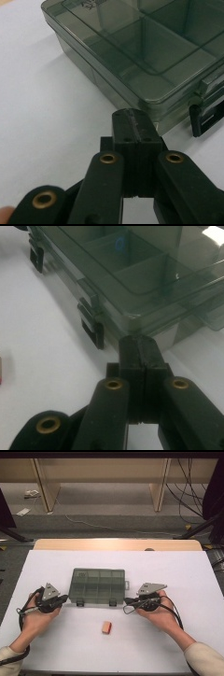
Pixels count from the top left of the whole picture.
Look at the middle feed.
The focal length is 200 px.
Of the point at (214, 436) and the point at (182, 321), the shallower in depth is the point at (214, 436).
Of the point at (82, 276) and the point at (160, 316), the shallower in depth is the point at (160, 316).
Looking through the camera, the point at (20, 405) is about 13.0 centimeters away.
